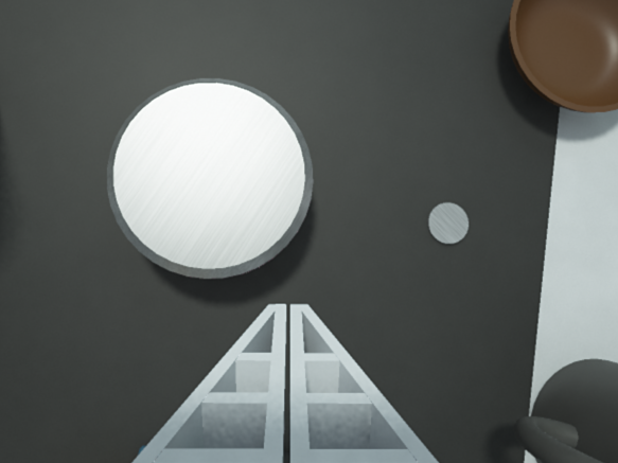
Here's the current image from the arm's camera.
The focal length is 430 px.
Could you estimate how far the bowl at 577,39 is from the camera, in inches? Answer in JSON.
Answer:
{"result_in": 9.3}
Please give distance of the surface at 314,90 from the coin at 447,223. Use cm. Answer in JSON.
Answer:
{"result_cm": 9.5}
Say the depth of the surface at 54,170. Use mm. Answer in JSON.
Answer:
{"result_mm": 203}
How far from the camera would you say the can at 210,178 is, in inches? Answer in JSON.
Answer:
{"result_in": 6.9}
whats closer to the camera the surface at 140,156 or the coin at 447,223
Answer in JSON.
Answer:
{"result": "surface at 140,156"}
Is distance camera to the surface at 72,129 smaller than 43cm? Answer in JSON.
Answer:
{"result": true}
